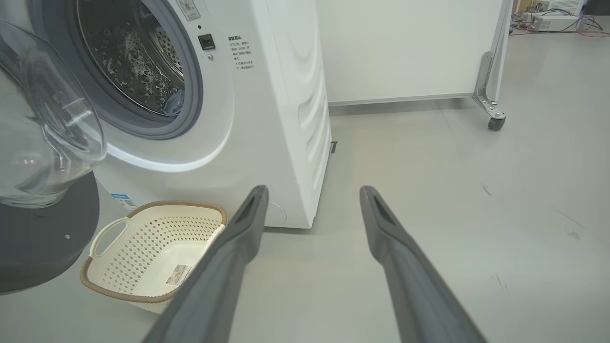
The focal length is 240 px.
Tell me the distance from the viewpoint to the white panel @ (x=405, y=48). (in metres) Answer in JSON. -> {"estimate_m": 0.89}
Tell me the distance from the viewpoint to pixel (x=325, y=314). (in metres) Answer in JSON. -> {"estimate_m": 0.49}
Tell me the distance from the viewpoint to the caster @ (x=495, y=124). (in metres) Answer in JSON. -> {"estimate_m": 0.85}
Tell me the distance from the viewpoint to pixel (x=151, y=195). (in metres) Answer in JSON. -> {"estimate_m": 0.67}
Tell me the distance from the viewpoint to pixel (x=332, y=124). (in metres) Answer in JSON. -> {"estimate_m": 1.15}
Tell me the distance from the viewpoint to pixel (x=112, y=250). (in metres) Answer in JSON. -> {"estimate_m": 0.57}
